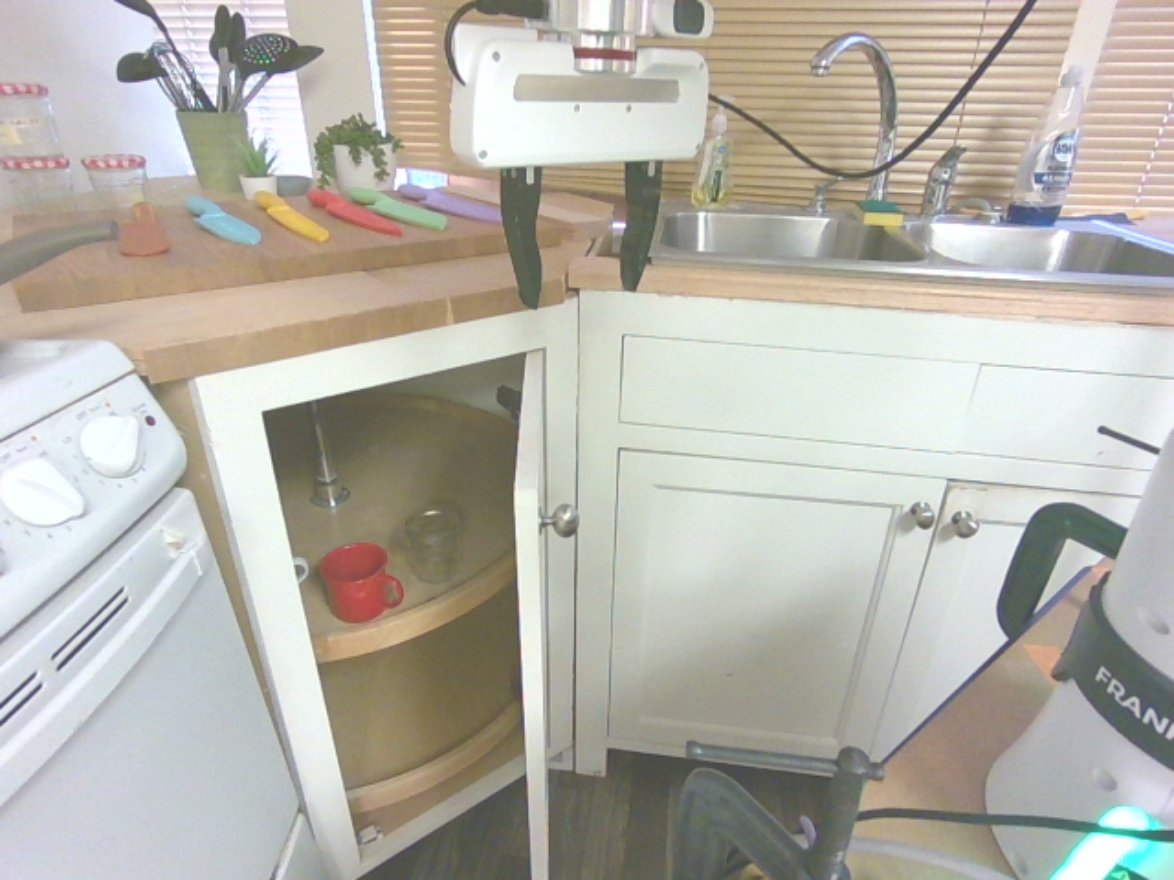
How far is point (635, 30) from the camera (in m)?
0.447
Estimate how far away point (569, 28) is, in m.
0.438
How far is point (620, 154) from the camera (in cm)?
50.7
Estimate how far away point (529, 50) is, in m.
0.438
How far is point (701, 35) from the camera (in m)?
0.490
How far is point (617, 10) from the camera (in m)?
0.435
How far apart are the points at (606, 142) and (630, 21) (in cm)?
7.6
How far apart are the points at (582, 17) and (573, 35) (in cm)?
1.6
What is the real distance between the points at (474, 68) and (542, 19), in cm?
5.9
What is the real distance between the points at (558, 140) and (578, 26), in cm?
6.7
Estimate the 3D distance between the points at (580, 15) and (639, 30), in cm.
4.0
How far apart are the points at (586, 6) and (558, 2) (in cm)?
1.7
